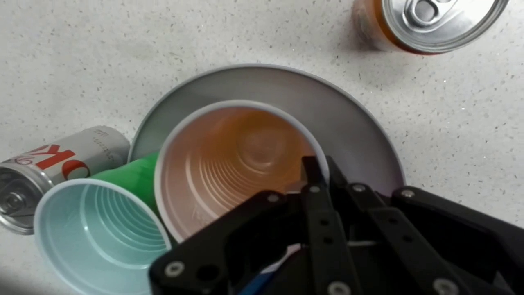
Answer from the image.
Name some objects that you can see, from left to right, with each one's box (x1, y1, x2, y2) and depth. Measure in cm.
- silver soda can: [0, 126, 130, 235], 19.5 cm
- green plastic cup: [90, 153, 159, 216], 19.8 cm
- gray plate: [129, 64, 404, 194], 25.7 cm
- silver soda can: [352, 0, 509, 54], 13.9 cm

